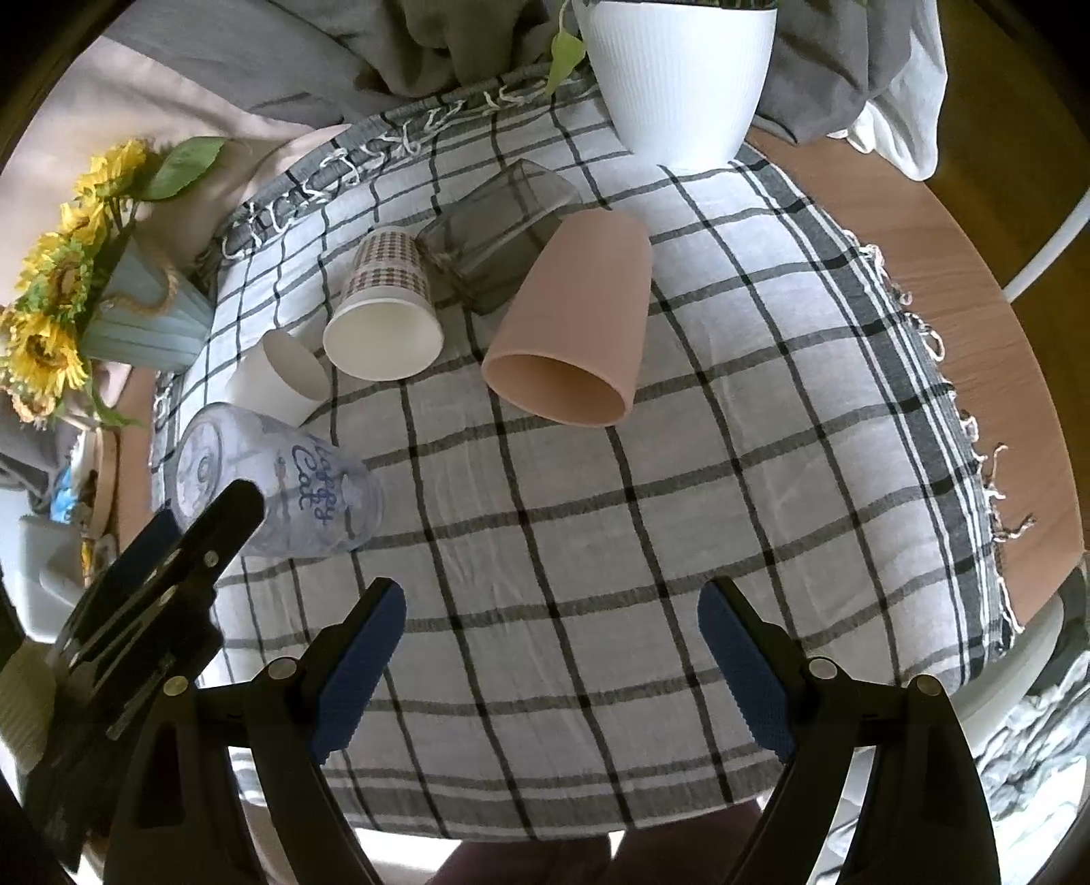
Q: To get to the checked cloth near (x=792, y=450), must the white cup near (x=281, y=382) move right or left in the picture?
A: right
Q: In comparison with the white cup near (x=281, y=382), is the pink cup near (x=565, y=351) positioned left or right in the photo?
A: right
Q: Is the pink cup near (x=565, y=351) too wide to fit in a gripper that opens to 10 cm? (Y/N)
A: N
